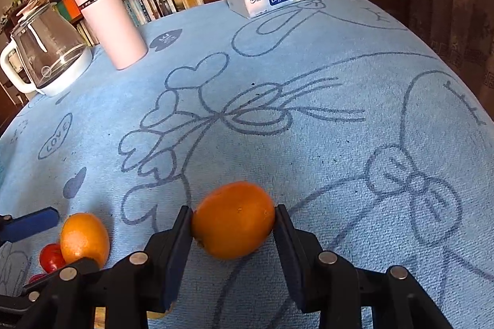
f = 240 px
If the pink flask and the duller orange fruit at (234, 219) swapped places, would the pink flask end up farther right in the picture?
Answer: yes
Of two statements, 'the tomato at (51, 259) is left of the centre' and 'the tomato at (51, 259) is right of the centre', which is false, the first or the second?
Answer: the second
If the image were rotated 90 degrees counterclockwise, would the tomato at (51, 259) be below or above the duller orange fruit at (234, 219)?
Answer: below
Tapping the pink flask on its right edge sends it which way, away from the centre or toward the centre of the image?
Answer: away from the centre
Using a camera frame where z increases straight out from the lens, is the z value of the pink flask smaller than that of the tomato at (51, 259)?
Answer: no
